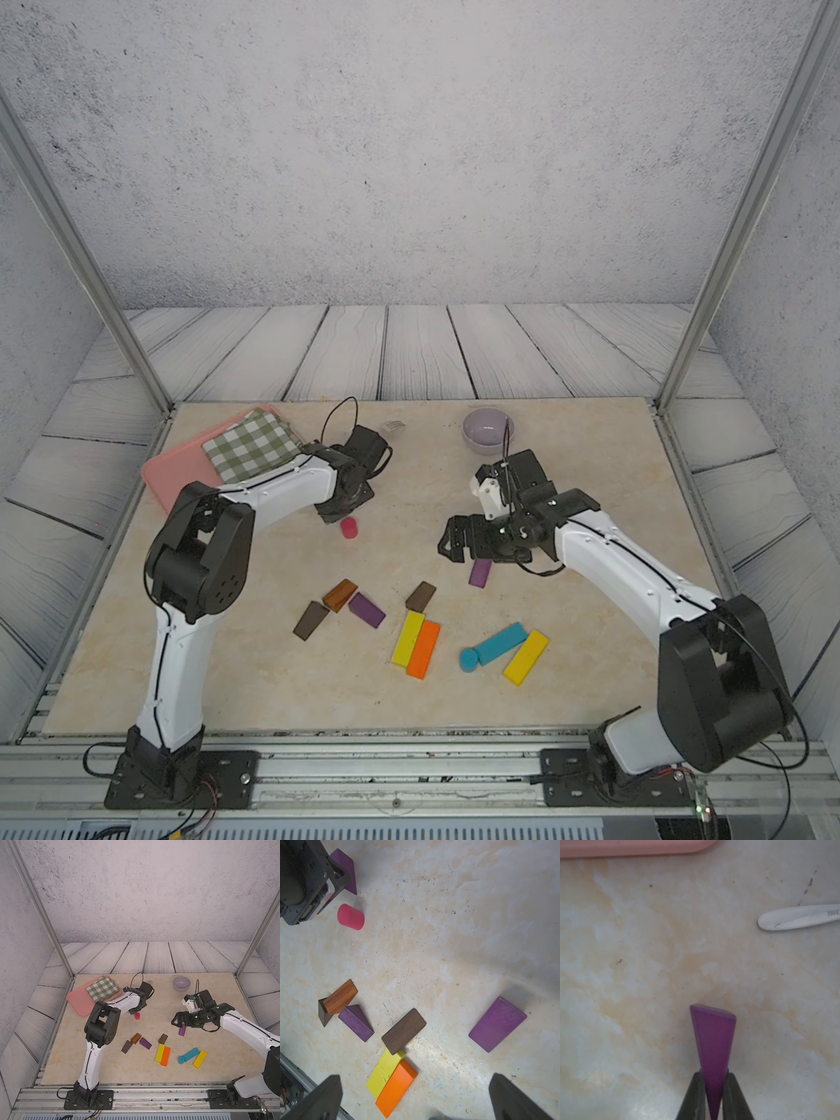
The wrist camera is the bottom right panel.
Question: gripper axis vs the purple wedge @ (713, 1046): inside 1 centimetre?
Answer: Nope

